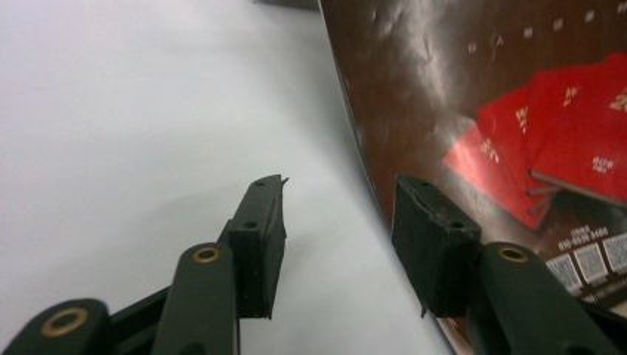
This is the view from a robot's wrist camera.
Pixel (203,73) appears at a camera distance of 0.174 m.
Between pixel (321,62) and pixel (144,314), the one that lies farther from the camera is pixel (321,62).
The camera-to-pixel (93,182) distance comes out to 0.121 m.
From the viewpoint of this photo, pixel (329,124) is 0.185 m away.
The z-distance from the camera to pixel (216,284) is 0.060 m.
